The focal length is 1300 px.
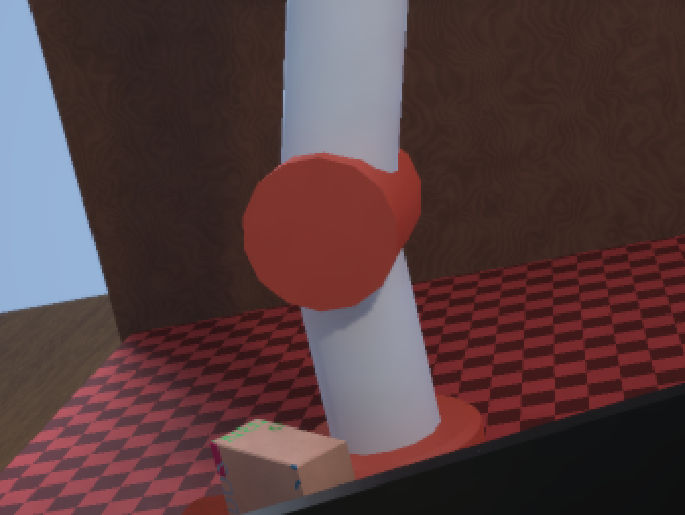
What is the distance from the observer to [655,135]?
106.9 centimetres

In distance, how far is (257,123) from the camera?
1.118 metres

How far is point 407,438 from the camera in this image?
2.281 ft

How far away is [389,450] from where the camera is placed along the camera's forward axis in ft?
2.277

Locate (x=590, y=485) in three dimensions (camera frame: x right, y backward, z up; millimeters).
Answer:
(110, -575, -101)

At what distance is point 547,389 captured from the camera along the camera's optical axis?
32.46 inches

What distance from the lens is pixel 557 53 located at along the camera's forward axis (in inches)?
41.84

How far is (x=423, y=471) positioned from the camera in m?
0.561

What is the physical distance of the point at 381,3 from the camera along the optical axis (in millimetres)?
636

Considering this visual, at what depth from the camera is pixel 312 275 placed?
0.660 meters
